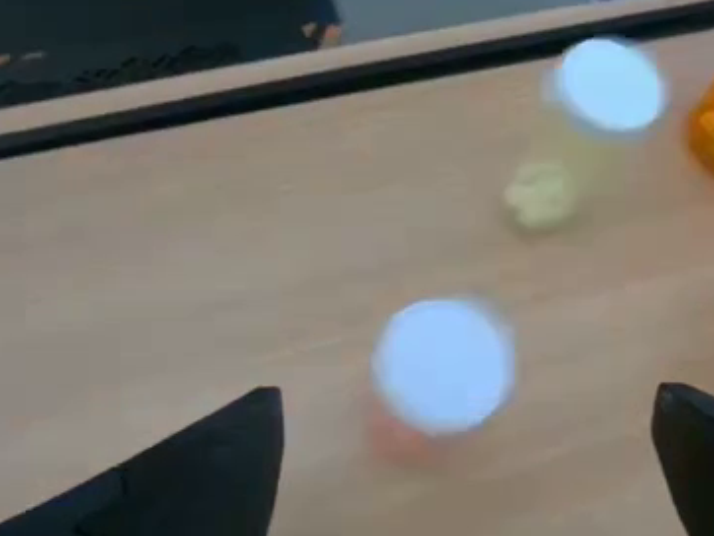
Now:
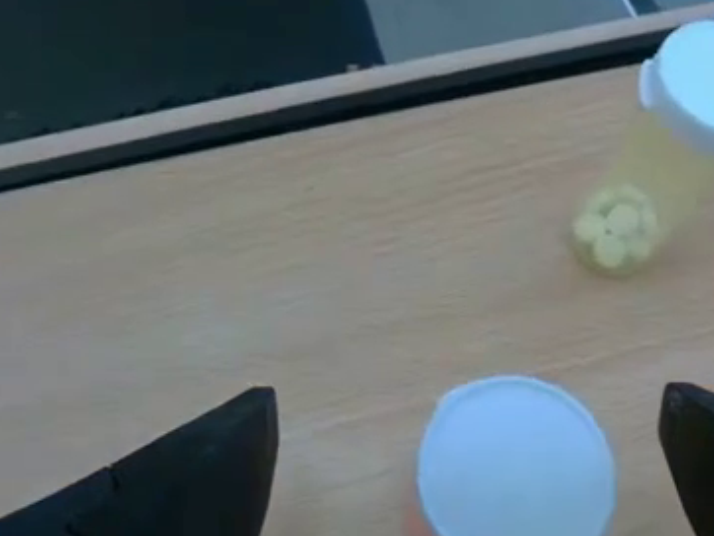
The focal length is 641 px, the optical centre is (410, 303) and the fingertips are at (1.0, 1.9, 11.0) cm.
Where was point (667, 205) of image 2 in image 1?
[574, 179]
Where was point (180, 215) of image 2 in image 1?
[172, 180]
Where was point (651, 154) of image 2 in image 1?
[559, 139]
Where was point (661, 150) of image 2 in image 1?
[565, 136]
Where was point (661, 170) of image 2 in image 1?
[566, 151]
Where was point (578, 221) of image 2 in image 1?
[508, 190]
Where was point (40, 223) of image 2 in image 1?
[49, 184]
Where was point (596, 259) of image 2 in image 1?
[522, 220]
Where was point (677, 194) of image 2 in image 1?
[580, 171]
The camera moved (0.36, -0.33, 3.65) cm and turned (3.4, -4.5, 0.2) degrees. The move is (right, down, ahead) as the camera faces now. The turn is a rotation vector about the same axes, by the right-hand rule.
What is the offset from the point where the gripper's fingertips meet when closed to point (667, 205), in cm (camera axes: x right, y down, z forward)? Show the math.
Same point in image 1: (574, 179)
Lens distortion: small
Corrected for the turn = (574, 179) rotated by (-3.4, 4.5, -0.2) degrees = (627, 215)
Parallax in x = 627 - 667 = -40 px
Pixels from centre = 627 - 410 = 217 px
Depth = (focal length × move right - pixels from centre × move ahead) / parallax = (641 × 0.36 - 217 × 3.65) / (-40) = (230.76 - 792.05) / (-40) = -561.29 / (-40) = 14.0 cm
Right of the camera = (x - centre x) × depth / focal length = (667 - 410) × 14.0 / 641 = 5.6 cm
Down from the camera = (y - centre y) × depth / focal length = (205 - 303) × 14.0 / 641 = -2.1 cm
From the fingertips = (right, down, depth) - fingertips = (5.6, -2.1, 14.0) - (1.0, 1.9, 11.0) = (4.6, -4.0, 3.0) cm
Between the fingers? no
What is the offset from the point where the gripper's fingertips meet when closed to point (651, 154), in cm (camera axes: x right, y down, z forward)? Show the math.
Same point in image 1: (559, 139)
Lens distortion: small
Corrected for the turn = (559, 139) rotated by (-3.4, 4.5, -0.2) degrees = (610, 175)
Parallax in x = 610 - 651 = -41 px
Pixels from centre = 610 - 410 = 200 px
Depth = (focal length × move right - pixels from centre × move ahead) / parallax = (641 × 0.36 - 200 × 3.65) / (-41) = (230.76 - 730) / (-41) = -499.24 / (-41) = 12.2 cm
Right of the camera = (x - centre x) × depth / focal length = (651 - 410) × 12.2 / 641 = 4.6 cm
Down from the camera = (y - centre y) × depth / focal length = (154 - 303) × 12.2 / 641 = -2.8 cm
From the fingertips = (right, down, depth) - fingertips = (4.6, -2.8, 12.2) - (1.0, 1.9, 11.0) = (3.6, -4.7, 1.2) cm
Between the fingers? no
